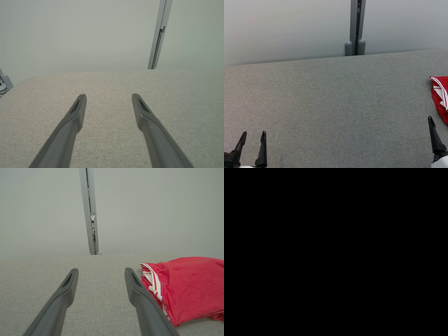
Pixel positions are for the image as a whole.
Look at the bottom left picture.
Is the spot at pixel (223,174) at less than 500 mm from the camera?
No.

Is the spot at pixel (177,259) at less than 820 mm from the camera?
Yes.

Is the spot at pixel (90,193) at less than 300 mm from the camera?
No.

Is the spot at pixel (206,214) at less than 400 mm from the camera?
No.

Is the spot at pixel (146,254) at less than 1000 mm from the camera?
Yes.

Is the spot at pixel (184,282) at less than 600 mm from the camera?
Yes.

